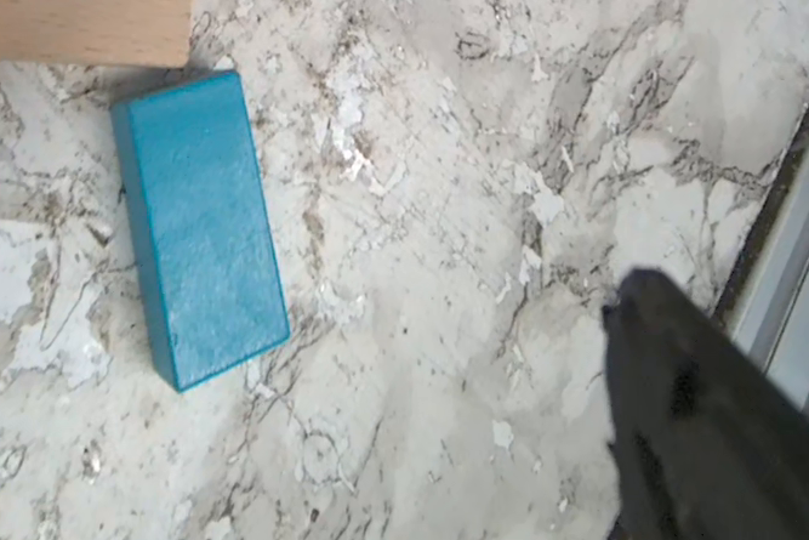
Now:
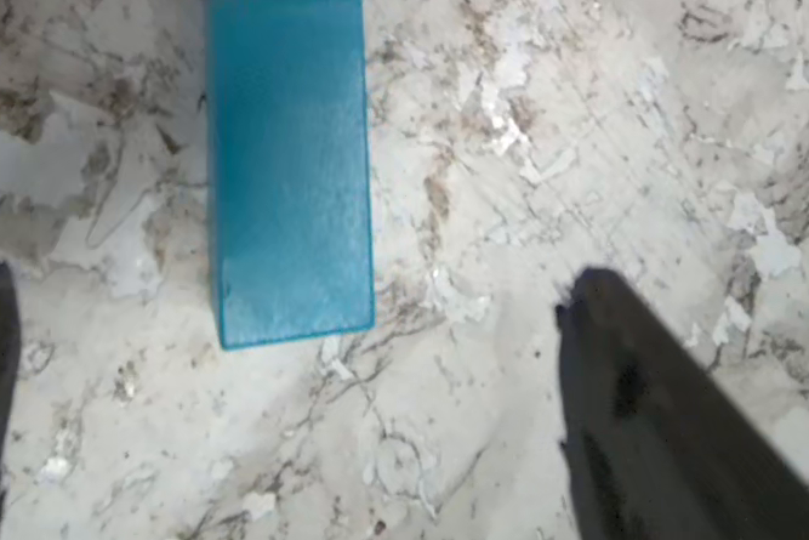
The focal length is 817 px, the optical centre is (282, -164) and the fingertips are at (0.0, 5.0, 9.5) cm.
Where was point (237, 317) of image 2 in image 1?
[186, 360]
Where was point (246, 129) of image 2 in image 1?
[166, 204]
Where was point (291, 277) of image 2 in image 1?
[222, 314]
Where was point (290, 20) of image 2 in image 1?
[186, 107]
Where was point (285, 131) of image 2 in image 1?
[198, 198]
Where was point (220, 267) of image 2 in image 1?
[163, 326]
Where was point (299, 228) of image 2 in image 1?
[222, 272]
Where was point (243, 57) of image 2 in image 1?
[153, 146]
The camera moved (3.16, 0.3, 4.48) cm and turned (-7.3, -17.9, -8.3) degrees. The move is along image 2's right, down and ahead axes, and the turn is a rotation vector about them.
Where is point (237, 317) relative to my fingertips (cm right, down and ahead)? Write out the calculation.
Match in image 1: (186, 360)
Lens distortion: small
Corrected for the turn = (186, 360) rotated by (7.3, 17.9, 8.3) degrees = (378, 223)
Shift in x = 378 - 237 = 141 px
Pixels from centre = 378 - 282 = 96 px
Depth = (focal length * move right - pixels from centre * move ahead) / shift = (817 * 3.16 - 96 * 4.48) / 141 = (2581.72 - 430.08) / 141 = 2151.64 / 141 = 15.3 cm
Right of the camera ~ -0.9 cm
Down from the camera ~ 8.5 cm
Offset = (right, down, depth) - fingertips = (-0.9, 8.5, 15.3) - (0.0, 5.0, 9.5) = (-0.9, 3.5, 5.8) cm
Would closing now pinch that exact spot? no
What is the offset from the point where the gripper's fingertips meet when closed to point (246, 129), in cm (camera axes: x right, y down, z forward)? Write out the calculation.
Match in image 1: (166, 204)
Lens distortion: small
Corrected for the turn = (166, 204) rotated by (7.3, 17.9, 8.3) degrees = (380, 82)
Shift in x = 380 - 246 = 134 px
Pixels from centre = 380 - 282 = 98 px
Depth = (focal length * move right - pixels from centre * move ahead) / shift = (817 * 3.16 - 98 * 4.48) / 134 = (2581.72 - 439.04) / 134 = 2142.68 / 134 = 16.0 cm
Right of the camera ~ -0.7 cm
Down from the camera ~ 5.4 cm
Offset = (right, down, depth) - fingertips = (-0.7, 5.4, 16.0) - (0.0, 5.0, 9.5) = (-0.7, 0.4, 6.5) cm
Would closing now pinch that exact spot? no
